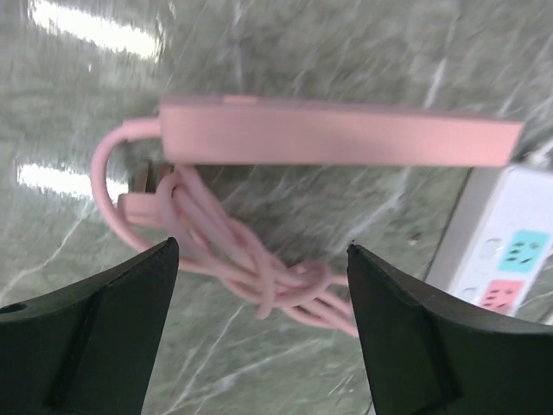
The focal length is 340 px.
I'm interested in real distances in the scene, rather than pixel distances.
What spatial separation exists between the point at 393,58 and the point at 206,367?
0.840 feet

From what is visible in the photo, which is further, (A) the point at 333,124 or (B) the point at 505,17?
(B) the point at 505,17

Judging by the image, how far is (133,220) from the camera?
0.172 meters

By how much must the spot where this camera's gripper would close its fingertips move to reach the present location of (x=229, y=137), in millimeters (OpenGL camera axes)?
(-15, 51, -8)

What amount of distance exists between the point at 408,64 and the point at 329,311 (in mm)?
163

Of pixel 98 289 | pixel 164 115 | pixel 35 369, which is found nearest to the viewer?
pixel 35 369

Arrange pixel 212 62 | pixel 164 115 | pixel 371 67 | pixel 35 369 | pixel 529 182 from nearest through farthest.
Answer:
1. pixel 35 369
2. pixel 164 115
3. pixel 212 62
4. pixel 371 67
5. pixel 529 182

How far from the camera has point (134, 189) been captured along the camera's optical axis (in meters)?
0.198

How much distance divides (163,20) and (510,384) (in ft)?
0.637

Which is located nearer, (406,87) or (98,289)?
(98,289)

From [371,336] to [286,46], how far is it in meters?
0.156

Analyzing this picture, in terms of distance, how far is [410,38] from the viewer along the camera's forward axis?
20.1cm

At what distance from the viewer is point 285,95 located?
198mm

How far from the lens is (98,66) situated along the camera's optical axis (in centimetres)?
17.1

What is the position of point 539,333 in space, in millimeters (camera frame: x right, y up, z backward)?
(33, -16, -42)

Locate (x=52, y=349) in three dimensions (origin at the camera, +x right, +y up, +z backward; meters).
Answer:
(-0.045, -0.028, -0.067)

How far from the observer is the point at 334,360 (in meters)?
0.294

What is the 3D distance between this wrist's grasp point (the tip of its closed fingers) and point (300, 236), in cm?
9.1

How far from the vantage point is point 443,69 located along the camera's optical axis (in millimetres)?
214

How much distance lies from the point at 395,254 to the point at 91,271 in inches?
8.49

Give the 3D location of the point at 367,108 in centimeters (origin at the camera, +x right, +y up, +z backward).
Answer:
(5.1, 5.6, -18.7)

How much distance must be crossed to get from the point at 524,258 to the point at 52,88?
0.329 m

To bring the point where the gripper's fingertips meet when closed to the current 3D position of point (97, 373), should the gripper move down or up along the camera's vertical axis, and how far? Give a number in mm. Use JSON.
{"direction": "down", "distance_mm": 23}

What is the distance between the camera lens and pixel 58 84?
17.0cm

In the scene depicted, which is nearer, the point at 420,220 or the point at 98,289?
the point at 98,289

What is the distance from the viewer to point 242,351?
0.265m

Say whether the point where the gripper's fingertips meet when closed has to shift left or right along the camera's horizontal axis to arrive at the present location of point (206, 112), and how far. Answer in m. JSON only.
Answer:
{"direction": "left", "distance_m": 0.025}
